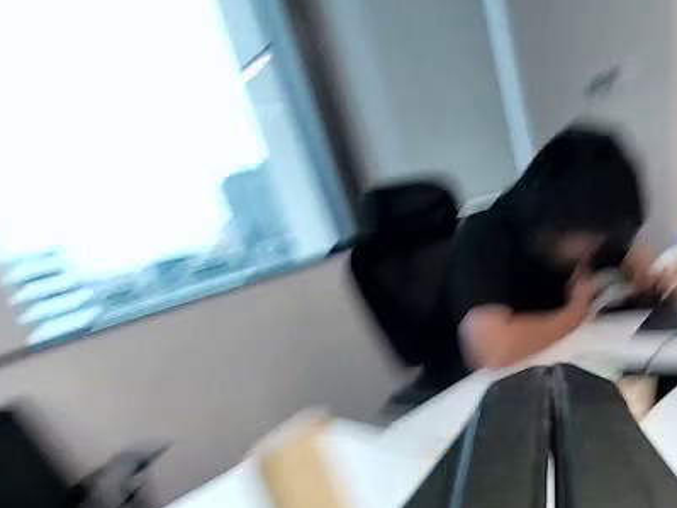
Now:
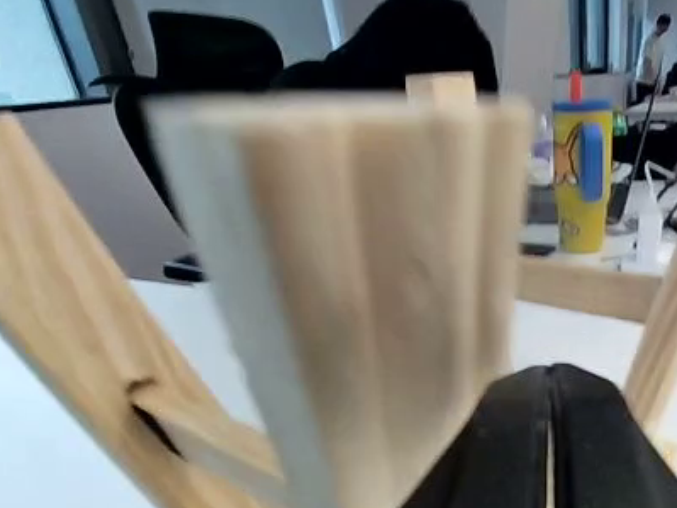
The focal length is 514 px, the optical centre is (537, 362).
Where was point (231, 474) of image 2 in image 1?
out of view
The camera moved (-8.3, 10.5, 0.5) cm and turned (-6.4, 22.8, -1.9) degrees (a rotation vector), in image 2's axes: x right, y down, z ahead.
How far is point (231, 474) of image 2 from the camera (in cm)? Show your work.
Match in image 1: out of view, so can't triangulate
Depth ≈ 16.2 cm
